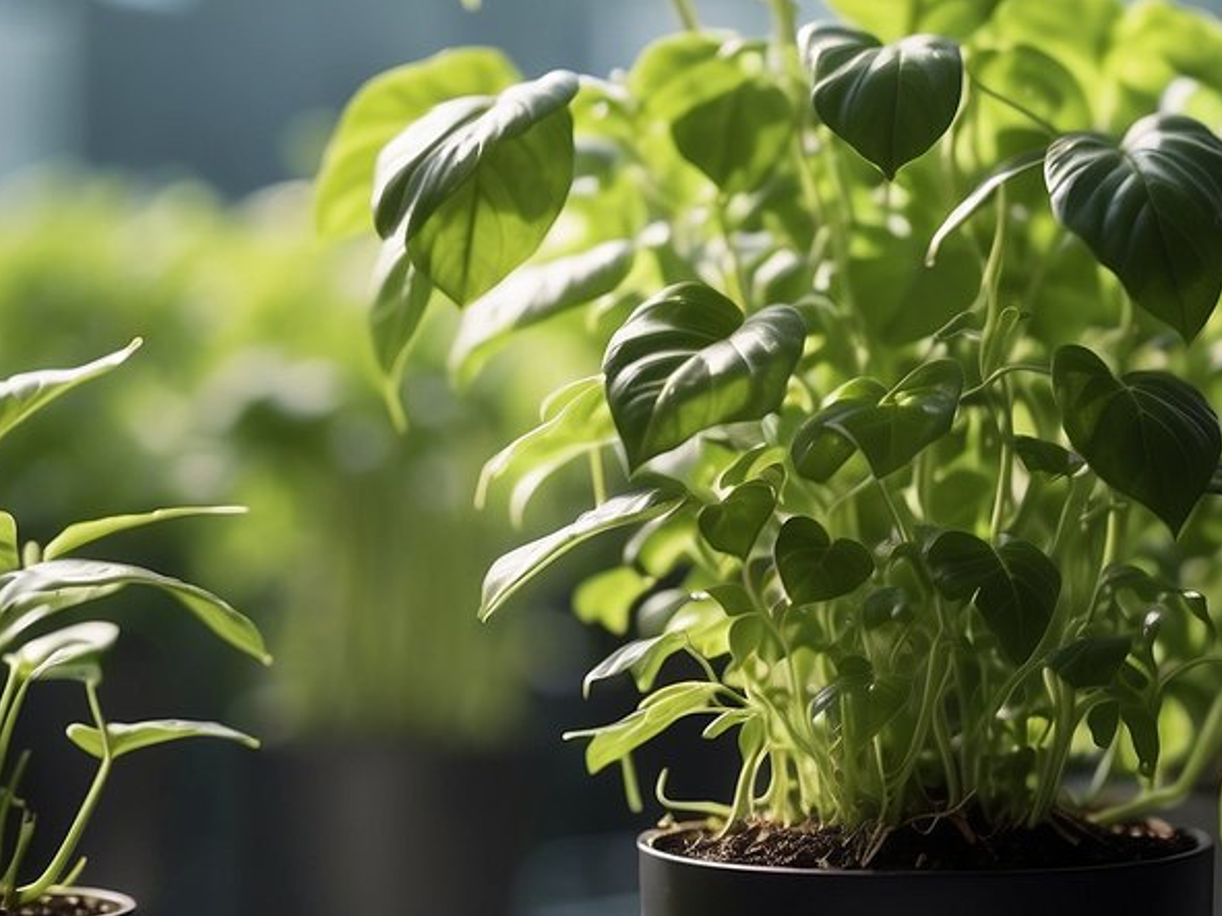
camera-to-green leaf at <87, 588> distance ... 35.6 inches.
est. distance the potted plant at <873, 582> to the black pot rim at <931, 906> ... 3.8 inches.
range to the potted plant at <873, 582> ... 38.4 inches.
